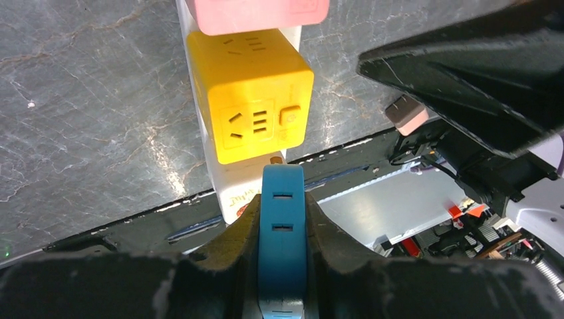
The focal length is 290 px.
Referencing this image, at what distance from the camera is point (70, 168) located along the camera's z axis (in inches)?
9.59

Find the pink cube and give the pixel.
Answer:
(256, 13)

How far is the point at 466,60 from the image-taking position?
0.107m

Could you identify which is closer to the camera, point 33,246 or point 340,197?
point 33,246

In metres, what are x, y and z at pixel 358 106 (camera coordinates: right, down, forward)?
(0.083, -0.063, 0.334)

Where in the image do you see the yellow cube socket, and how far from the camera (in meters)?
(250, 100), 0.151 meters

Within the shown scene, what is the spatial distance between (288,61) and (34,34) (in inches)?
5.94

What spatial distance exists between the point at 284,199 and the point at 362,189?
0.418 metres

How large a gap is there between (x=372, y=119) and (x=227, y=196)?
0.757ft

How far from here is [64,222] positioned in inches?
11.36

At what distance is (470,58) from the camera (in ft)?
0.345

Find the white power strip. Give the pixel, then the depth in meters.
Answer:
(230, 193), 0.208 meters

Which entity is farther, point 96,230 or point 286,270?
point 96,230

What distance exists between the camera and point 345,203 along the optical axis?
52.0cm

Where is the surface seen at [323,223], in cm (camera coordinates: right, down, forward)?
(1.3, 2.2, 9.8)

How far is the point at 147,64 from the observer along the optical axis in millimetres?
205

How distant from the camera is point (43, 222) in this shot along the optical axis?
0.277 m

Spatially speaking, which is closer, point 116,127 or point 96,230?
point 116,127

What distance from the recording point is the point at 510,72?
0.104 metres

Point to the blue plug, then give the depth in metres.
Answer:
[282, 193], 0.108 metres

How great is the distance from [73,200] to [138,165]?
0.233ft
